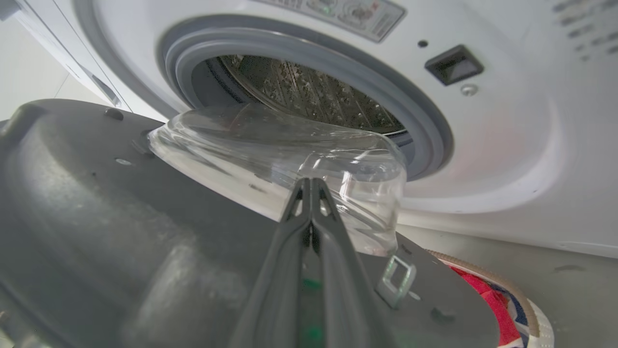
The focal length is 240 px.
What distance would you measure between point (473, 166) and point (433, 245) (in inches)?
14.22

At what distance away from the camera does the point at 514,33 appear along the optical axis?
0.097 m

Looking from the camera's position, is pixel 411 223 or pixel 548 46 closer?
pixel 548 46

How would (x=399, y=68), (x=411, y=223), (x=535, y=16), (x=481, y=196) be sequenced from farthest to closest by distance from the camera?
(x=411, y=223), (x=481, y=196), (x=399, y=68), (x=535, y=16)

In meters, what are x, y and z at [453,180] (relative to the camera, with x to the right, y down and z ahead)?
(0.181, 0.011, 0.293)

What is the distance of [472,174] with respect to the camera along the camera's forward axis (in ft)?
0.848

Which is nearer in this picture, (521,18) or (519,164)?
(521,18)

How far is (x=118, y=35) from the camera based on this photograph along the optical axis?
20.8 centimetres

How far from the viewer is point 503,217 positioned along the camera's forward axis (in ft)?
1.002

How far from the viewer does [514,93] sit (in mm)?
135

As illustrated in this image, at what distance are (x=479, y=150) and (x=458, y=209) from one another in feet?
0.552

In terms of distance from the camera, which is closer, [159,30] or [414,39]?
[414,39]

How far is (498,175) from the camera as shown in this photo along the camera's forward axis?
0.236m

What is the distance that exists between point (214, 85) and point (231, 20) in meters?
0.175

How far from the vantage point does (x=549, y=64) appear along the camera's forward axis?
3.99 inches

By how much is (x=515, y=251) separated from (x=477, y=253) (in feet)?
0.213

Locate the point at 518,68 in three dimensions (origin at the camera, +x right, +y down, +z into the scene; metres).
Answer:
(0.108, -0.053, 0.118)

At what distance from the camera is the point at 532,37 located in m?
0.093

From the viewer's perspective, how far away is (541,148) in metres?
0.170

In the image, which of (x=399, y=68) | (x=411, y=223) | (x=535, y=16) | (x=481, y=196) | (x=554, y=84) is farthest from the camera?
(x=411, y=223)

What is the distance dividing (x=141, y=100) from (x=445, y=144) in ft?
1.273

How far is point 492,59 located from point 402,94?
0.059 meters

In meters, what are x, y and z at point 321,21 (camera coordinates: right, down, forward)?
(0.009, -0.088, 0.138)
